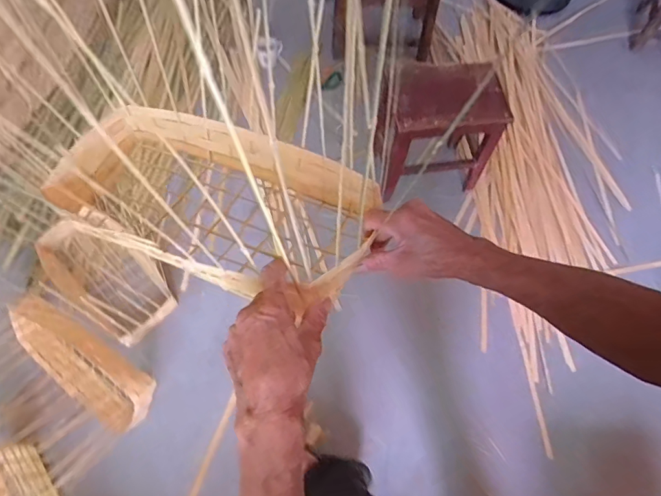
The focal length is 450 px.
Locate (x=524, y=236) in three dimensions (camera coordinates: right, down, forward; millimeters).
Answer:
(624, -38, 1454)

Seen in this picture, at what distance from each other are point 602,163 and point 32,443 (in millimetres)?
1918

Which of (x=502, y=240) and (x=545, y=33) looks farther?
(x=545, y=33)

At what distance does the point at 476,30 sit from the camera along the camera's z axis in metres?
1.859

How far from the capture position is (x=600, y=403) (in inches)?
46.81

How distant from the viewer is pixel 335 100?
1.708 meters

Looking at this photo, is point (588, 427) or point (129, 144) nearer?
point (129, 144)

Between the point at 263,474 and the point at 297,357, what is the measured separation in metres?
0.089

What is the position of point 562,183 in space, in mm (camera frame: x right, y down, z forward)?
(780, -219, 1523)

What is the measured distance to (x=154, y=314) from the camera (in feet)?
4.047

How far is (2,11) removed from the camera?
128.5 centimetres

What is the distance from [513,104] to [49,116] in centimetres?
165.4

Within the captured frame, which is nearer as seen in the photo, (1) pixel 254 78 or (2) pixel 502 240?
(2) pixel 502 240

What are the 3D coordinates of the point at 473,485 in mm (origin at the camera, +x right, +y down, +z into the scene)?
(362, 599, 1150)

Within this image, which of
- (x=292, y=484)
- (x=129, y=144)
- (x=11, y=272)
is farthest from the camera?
(x=11, y=272)

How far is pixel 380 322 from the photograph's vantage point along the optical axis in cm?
126.9

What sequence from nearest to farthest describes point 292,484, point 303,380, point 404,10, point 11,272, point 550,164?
point 292,484 < point 303,380 < point 11,272 < point 550,164 < point 404,10

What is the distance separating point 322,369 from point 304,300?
82.4 centimetres

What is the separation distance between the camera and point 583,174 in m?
1.542

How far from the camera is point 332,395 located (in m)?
1.226

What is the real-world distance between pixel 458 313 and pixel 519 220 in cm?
41.9

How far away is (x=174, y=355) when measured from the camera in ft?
3.828

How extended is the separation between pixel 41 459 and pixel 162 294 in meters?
0.501
